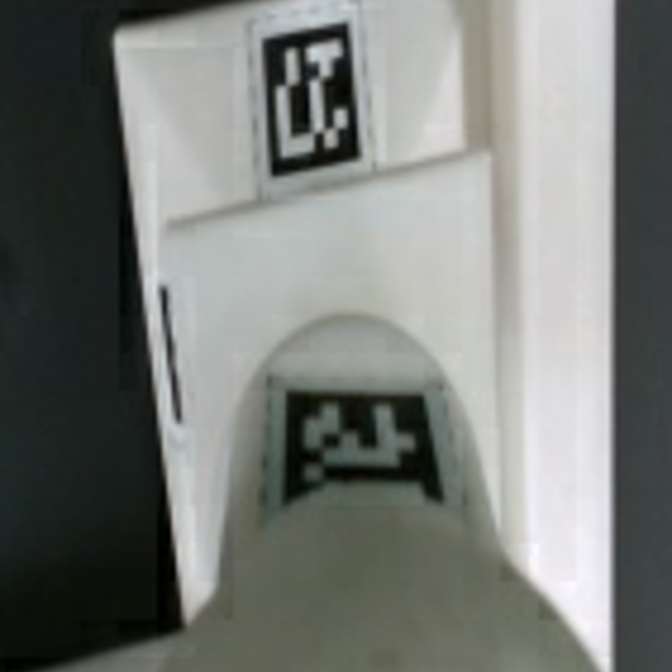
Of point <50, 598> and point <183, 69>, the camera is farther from point <50, 598>.
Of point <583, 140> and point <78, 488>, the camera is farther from point <78, 488>.
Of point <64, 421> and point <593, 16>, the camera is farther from point <64, 421>.
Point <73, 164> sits 18.5 centimetres from the camera.
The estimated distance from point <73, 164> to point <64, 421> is 3.8 centimetres.
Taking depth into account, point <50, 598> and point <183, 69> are 9.2 centimetres apart.
